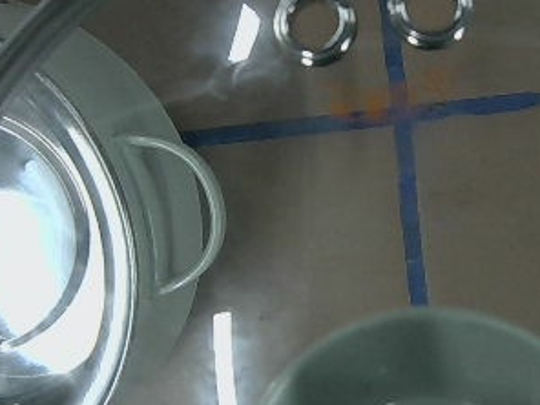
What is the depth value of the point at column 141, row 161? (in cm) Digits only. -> 38.3
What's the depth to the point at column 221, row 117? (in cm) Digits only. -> 48.9
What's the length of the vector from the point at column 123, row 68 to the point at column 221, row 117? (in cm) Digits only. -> 8.7
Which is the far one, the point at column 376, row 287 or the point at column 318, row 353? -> point at column 376, row 287
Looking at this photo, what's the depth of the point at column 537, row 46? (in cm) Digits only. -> 45.6
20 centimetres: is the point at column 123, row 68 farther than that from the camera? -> Yes.
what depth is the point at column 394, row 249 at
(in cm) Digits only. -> 48.8
